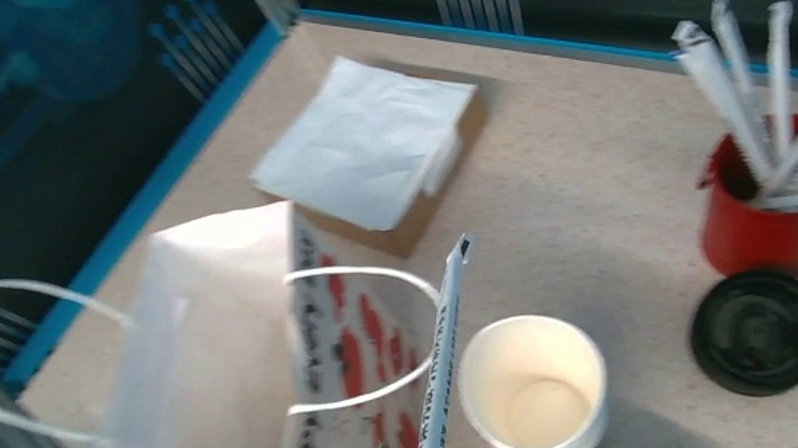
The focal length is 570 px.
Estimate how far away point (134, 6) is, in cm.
78.9
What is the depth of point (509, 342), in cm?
39.5
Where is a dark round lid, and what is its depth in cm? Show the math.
Position in the image: (760, 330)
Opposite edges: (724, 281), (794, 385)
Apparent span = √((794 − 724)² + (385 − 281)²) = 125 px
Real span ≈ 8.7 cm
Distance from the camera = focal length × real span / apparent span = 570 × 8.7 / 125 = 39.7 cm
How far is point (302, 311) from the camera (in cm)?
34.0
